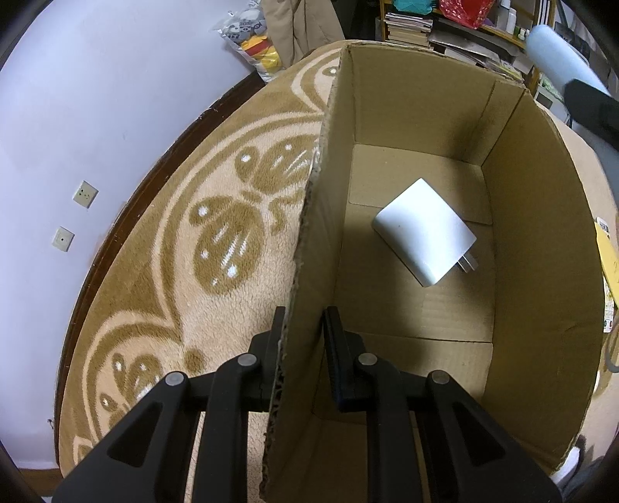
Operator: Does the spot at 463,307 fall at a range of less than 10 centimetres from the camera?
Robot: No.
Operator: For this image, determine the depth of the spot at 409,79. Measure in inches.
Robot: It's 4.9 inches away.
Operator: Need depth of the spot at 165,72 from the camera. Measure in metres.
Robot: The depth is 0.596 metres.
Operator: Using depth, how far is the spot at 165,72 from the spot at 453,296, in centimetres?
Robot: Looks like 107.3 centimetres.
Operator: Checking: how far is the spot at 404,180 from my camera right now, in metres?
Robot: About 0.188 metres.
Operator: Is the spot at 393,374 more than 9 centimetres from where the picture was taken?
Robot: No.
